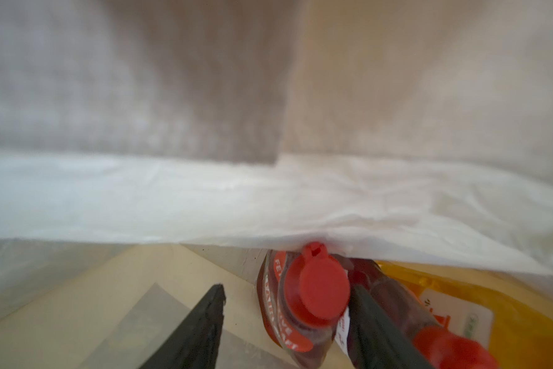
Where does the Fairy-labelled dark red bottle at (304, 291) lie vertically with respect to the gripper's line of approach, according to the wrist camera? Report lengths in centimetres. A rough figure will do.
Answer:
Up by 2 centimeters
